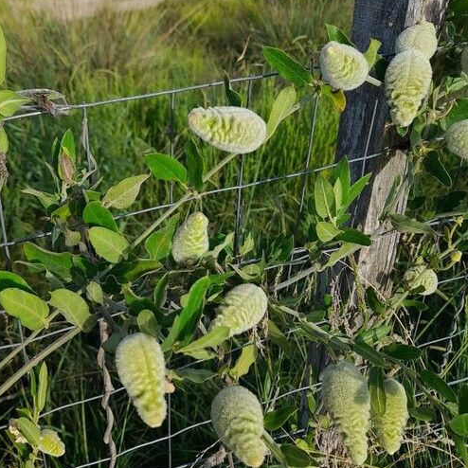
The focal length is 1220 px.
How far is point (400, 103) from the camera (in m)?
1.074
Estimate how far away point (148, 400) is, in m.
0.860
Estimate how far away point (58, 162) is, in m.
1.050
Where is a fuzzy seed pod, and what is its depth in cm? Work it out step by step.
Pixel: (348, 405)
Edge pixels: (337, 363), (362, 462)
Apparent span = sqrt((362 - 337)**2 + (462 - 363)**2) = 102 px
Actual span ~ 8.2 cm
Depth = focal length * actual span / apparent span = 1220 * 8.2 / 102 = 98.1 cm
